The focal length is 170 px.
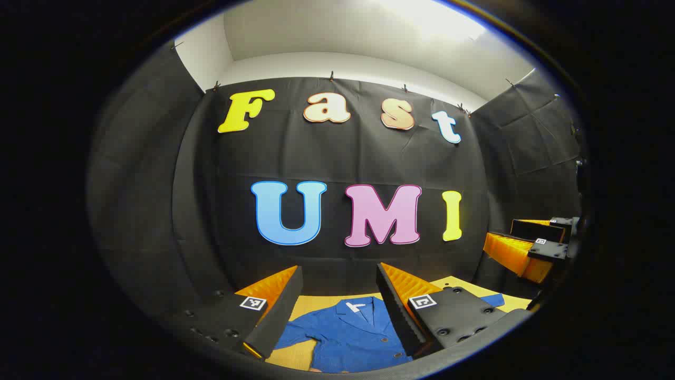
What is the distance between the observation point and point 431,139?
2.548 ft

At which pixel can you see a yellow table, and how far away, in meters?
[321,303], 0.663 meters

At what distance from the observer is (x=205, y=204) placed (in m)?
0.645

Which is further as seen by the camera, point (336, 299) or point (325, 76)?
point (325, 76)

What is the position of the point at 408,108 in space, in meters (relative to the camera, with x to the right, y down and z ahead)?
(0.415, -0.558, 0.798)

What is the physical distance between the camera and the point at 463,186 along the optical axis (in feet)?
2.468

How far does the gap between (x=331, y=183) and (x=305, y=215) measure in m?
0.194

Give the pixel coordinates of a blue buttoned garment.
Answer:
(350, 332)

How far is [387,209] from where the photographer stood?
0.722 metres

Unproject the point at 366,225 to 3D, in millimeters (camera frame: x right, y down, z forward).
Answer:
(130, 158, 720)

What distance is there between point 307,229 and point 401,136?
681 millimetres

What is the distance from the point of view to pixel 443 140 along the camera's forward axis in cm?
78.1

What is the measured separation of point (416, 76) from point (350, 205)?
1.177m

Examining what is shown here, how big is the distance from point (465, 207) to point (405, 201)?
405mm

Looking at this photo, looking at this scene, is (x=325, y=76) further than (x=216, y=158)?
Yes

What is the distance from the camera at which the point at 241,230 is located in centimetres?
67.2

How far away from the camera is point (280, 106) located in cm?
75.4

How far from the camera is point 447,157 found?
0.768 metres
